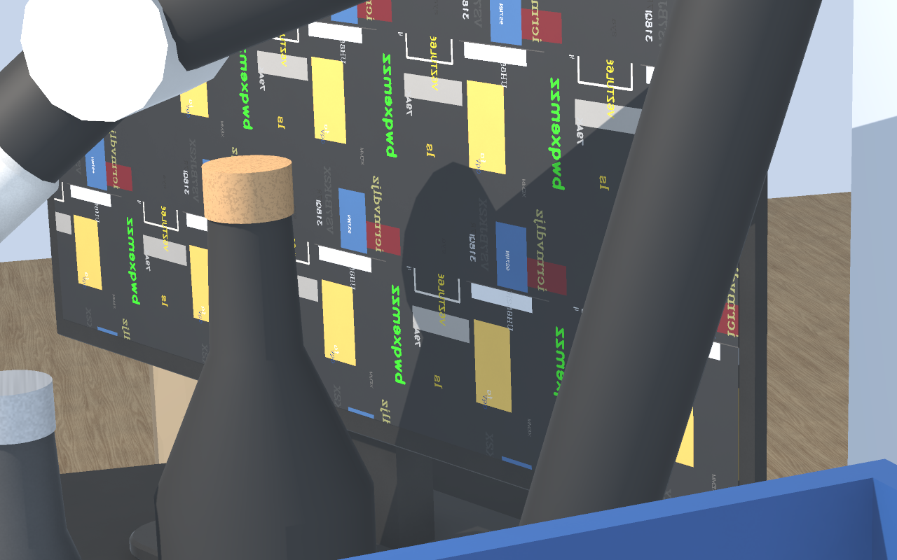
- What's the depth of point (542, 369) in this frame, in cm? Return JSON.
- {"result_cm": 109.6}
- Judge whether point (146, 496) lies more than 270 centimeters away from the camera. Return JSON.
- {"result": false}
- Order point (698, 130) and point (104, 329) by distance to the camera: which is closest? Return JSON.
- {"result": "point (698, 130)"}
- Distance from point (104, 329) to point (542, 369), in cm? Return JSON.
- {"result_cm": 38.0}
